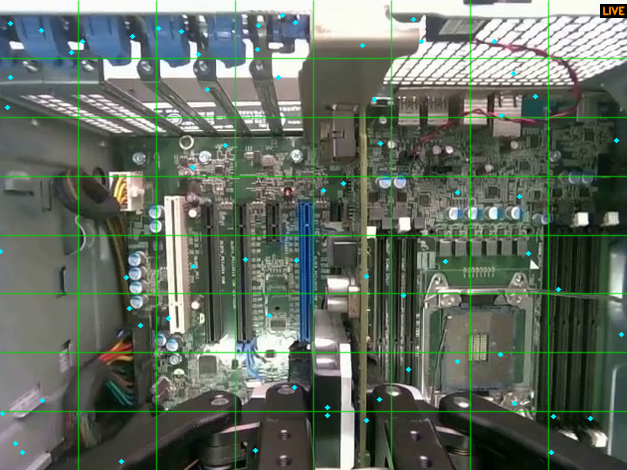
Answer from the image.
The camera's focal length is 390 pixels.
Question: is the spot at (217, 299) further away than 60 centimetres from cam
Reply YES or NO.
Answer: NO

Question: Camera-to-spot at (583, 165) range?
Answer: About 25.9 centimetres from the camera.

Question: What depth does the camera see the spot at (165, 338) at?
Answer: Depth: 24.7 centimetres.

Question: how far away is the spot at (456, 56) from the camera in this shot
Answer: It's 17.1 centimetres away.

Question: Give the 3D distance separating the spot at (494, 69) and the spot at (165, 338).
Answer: Just about 24.1 centimetres.

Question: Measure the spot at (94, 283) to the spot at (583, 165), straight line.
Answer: The distance is about 31.6 centimetres.

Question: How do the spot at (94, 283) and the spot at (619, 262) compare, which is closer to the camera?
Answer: The spot at (94, 283) is in front.

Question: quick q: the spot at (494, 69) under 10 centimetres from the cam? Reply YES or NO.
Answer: NO

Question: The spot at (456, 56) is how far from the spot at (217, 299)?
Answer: About 19.1 centimetres, straight-line.

